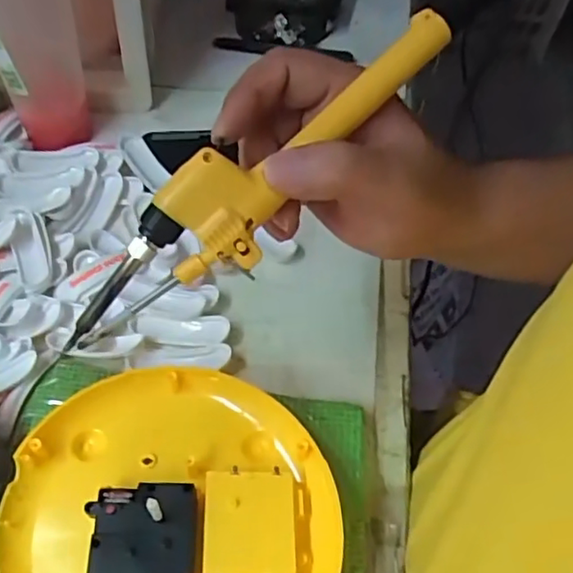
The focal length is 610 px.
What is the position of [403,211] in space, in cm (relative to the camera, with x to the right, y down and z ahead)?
(5.0, -3.2, 28.3)

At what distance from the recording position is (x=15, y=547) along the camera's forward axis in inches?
12.16

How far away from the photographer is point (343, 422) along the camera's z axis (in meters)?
0.375

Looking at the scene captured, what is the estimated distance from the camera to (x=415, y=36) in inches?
10.94

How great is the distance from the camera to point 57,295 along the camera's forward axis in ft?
1.427

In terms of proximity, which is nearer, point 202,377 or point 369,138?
point 369,138

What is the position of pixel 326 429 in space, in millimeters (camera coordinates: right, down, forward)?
(24, 87, 371)

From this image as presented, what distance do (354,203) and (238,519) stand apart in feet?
0.559

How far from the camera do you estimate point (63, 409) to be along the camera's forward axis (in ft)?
1.138

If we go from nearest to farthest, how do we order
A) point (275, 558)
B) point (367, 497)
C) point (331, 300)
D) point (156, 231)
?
point (156, 231), point (275, 558), point (367, 497), point (331, 300)

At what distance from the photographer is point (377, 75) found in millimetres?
281

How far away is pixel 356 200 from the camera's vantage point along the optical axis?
274mm

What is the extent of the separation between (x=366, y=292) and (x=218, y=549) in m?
0.222

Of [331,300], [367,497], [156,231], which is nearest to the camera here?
[156,231]

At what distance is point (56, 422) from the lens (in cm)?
34.4

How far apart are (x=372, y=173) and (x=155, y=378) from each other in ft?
0.593

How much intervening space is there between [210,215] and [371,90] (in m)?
0.088

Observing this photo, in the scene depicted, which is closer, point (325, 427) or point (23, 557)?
point (23, 557)

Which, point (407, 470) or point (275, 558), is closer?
point (275, 558)

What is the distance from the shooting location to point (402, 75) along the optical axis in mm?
285

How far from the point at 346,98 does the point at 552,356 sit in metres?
0.138

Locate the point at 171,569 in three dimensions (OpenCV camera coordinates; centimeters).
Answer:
(-5.7, 14.2, 29.1)

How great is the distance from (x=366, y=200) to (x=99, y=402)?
19.8 centimetres
